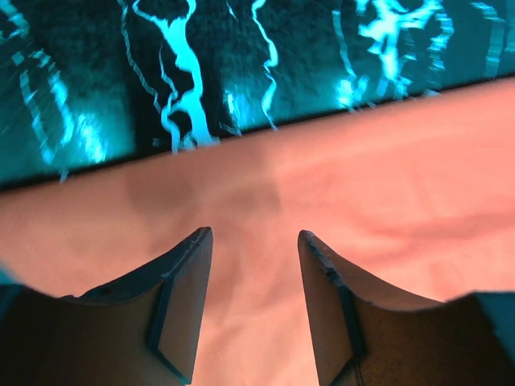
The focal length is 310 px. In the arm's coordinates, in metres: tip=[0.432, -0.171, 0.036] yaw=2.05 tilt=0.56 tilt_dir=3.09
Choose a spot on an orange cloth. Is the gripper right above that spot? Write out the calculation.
Orange cloth: at (405, 185)
Where the gripper would land: (242, 216)
Error right in the picture ≈ 0.103 m
Error up in the picture ≈ 0.009 m
Picture right, in the arm's axes = (cos(yaw), sin(yaw)) = (cos(2.05), sin(2.05)) = (-0.461, 0.887)
Picture up, in the arm's axes = (-sin(yaw), cos(yaw)) = (-0.887, -0.461)
Move = error right × picture right + error up × picture up = 0.103 × (-0.461, 0.887) + 0.009 × (-0.887, -0.461) = (-0.055, 0.087) m
New position = tip + move = (0.432, -0.171) + (-0.055, 0.087) = (0.377, -0.084) m
Length of the move = √((-0.055)² + 0.087²) = 0.103 m
Lined up (within 0.02 m)? 0.103 ≥ 0.02, so no
